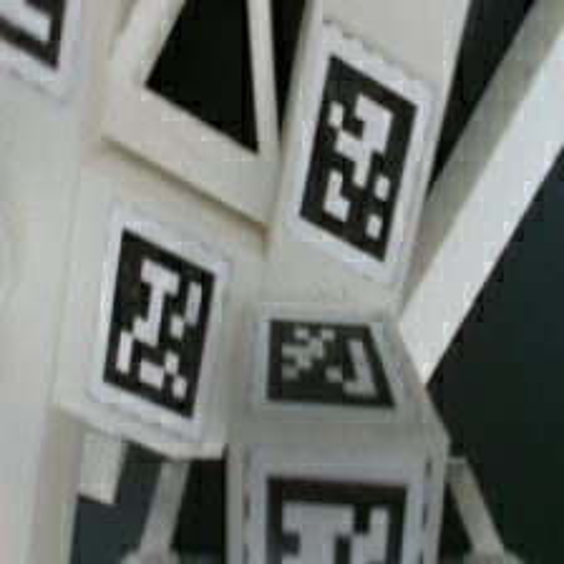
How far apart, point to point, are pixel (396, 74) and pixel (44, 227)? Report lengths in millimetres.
77 millimetres
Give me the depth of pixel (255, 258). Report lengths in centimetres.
8.8 centimetres
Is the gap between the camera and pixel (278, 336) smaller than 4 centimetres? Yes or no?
no
